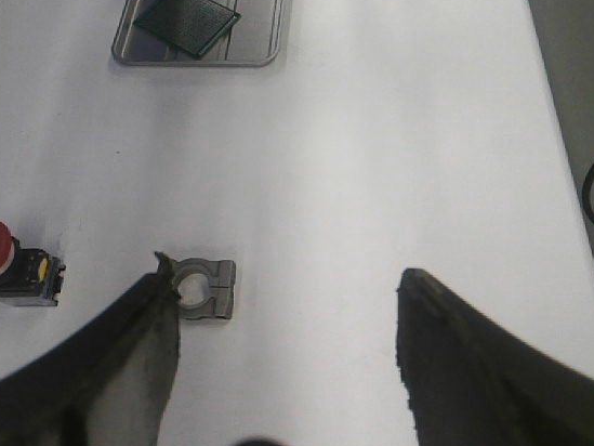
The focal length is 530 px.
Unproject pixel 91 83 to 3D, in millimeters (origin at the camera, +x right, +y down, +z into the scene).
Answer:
(-176, -119, 444)

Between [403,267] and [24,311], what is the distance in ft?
0.854

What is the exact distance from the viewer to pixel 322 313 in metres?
0.352

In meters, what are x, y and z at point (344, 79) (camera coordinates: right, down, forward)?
(0.039, -0.116, 0.425)

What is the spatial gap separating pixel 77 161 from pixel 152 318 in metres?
0.350

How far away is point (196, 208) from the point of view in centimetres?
38.9

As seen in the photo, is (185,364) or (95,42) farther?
(95,42)

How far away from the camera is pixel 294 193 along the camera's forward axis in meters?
0.389

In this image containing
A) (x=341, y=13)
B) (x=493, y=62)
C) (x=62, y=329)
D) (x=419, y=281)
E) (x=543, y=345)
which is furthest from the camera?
(x=341, y=13)

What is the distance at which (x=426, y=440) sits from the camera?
4.16 inches

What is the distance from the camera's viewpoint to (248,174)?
0.398 metres

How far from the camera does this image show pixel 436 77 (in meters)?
0.419

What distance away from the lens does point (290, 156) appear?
40.1 centimetres

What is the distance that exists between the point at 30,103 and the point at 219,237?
0.698ft

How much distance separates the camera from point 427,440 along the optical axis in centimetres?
10.5

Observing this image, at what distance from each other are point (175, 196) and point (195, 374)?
0.129 m

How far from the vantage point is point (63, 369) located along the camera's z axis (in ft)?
0.258

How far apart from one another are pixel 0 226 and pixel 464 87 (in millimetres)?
340

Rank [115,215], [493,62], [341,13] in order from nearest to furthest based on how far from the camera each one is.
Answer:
[115,215] < [493,62] < [341,13]

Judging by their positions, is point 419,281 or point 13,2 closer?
point 419,281

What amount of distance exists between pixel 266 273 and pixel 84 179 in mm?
164

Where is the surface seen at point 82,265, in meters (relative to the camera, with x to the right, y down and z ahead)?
(-0.153, 0.030, 0.378)

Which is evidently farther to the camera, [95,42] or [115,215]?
[95,42]
